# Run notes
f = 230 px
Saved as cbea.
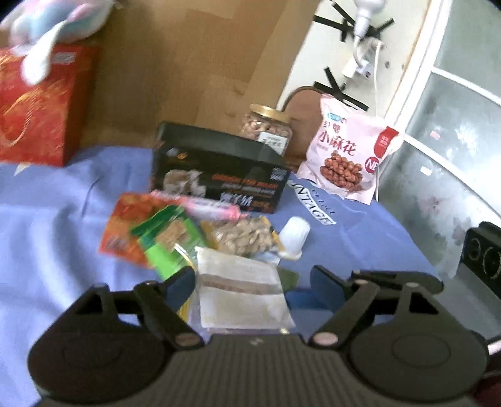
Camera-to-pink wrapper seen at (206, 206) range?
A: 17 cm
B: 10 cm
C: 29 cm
C: 29 cm
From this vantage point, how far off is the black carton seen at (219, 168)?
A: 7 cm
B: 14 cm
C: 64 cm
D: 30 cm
D: 30 cm
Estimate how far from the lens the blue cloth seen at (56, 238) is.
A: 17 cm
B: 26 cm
A: 17 cm
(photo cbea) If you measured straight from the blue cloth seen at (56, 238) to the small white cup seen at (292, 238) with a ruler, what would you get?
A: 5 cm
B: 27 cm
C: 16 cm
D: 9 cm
B: 27 cm
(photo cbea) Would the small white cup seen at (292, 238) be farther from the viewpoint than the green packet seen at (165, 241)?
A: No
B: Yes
B: Yes
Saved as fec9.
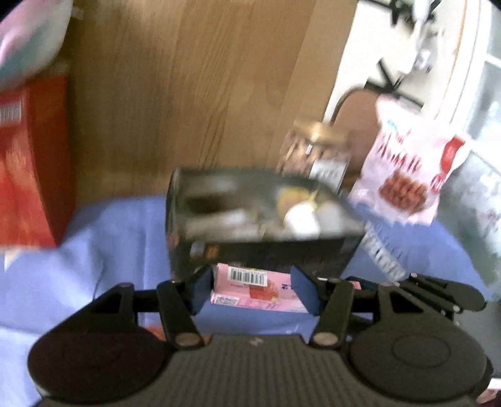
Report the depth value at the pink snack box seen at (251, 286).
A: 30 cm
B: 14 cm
B: 14 cm
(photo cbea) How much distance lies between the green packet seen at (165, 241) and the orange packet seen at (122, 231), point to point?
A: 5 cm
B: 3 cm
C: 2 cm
A: 5 cm
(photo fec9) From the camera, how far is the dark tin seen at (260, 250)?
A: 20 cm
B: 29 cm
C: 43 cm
A: 20 cm
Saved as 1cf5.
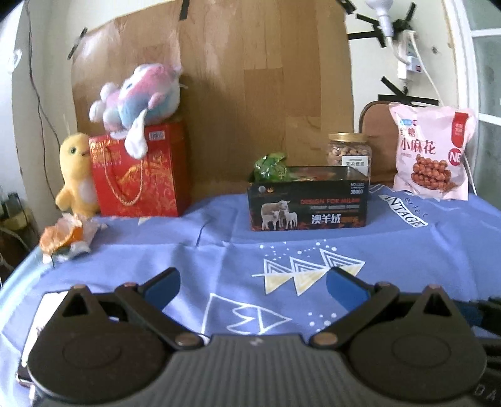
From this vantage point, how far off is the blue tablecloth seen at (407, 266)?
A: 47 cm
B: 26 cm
B: 26 cm
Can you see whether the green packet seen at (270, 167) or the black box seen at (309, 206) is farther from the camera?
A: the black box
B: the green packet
B: the green packet
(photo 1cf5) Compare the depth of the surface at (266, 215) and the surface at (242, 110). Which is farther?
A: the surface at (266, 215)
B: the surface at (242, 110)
B: the surface at (242, 110)
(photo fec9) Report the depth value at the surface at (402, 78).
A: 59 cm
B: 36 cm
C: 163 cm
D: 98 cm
B: 36 cm
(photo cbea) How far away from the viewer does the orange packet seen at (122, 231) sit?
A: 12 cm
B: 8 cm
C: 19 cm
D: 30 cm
C: 19 cm
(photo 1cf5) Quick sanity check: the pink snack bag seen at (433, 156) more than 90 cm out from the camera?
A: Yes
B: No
B: No
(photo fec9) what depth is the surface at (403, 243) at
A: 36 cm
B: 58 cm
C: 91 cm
A: 36 cm
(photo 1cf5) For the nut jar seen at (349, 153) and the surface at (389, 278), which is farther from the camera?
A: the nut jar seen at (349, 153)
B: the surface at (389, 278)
A: the nut jar seen at (349, 153)
